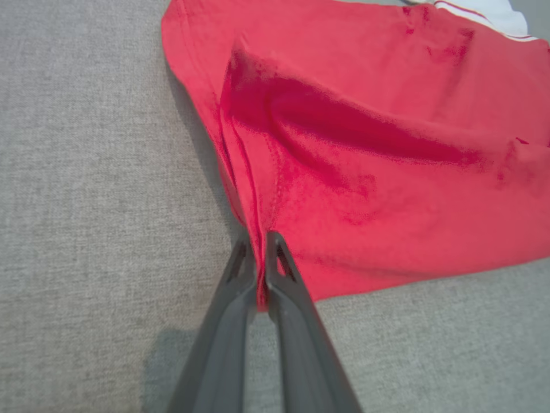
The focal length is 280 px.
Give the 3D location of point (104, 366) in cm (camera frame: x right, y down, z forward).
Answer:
(-6.1, 5.7, 9.4)

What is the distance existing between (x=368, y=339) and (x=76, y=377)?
11.8cm

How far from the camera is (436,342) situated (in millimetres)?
135

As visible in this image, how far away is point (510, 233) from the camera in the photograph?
16.8 cm

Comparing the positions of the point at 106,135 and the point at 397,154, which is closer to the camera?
the point at 106,135

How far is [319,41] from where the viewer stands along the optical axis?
197 mm

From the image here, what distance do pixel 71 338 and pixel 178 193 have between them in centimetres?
6.9

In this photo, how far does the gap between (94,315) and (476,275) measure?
0.191 m

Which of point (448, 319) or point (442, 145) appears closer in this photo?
point (448, 319)

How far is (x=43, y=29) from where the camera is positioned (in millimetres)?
151

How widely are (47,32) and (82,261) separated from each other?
0.449 feet

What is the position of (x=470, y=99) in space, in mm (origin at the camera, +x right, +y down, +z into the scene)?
(143, -78, 207)

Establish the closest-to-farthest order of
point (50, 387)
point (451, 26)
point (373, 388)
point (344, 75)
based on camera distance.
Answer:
point (50, 387)
point (373, 388)
point (344, 75)
point (451, 26)

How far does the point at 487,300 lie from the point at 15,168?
24.3 cm

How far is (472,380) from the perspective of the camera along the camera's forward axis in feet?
0.440

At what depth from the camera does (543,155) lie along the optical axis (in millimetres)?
193

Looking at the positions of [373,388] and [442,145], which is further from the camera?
[442,145]

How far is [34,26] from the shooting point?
151 mm

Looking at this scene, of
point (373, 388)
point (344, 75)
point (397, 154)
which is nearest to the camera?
point (373, 388)

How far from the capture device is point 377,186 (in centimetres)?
15.3

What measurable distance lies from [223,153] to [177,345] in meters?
0.084

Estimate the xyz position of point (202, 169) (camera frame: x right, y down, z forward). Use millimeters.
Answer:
(-35, -18, 135)

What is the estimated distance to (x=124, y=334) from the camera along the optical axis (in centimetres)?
10.0
